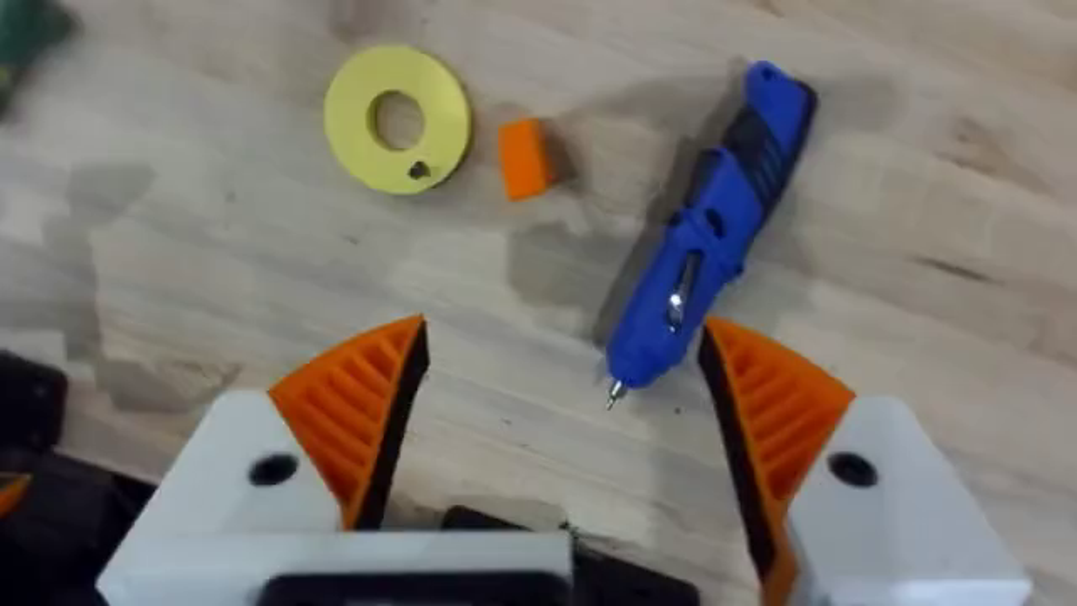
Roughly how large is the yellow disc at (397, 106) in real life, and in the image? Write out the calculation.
Actual size ≈ 8.6 cm
Edges: (397, 46), (397, 192)
Size in the image = 192 - 46 = 146 px
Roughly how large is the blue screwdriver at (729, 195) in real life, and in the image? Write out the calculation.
Actual size ≈ 20.0 cm
Edges: (634, 387), (788, 78)
Size in the image = sqrt((788 - 634)^2 + (387 - 78)^2) = 345 px
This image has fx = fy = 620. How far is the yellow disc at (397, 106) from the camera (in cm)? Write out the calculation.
Distance from the camera = focal length * actual size / size in the image = 620 * 8.6 / 146 = 36.5 cm
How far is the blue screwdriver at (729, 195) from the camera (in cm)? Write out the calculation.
Distance from the camera = focal length * actual size / size in the image = 620 * 20.0 / 345 = 35.9 cm
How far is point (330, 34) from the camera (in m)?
0.379
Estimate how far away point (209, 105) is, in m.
0.395
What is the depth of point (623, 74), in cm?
37.5
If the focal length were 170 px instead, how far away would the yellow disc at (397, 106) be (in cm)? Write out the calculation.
Distance from the camera = focal length * actual size / size in the image = 170 * 8.6 / 146 = 10.0 cm
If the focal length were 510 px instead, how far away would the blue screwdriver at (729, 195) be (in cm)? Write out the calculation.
Distance from the camera = focal length * actual size / size in the image = 510 * 20.0 / 345 = 29.6 cm
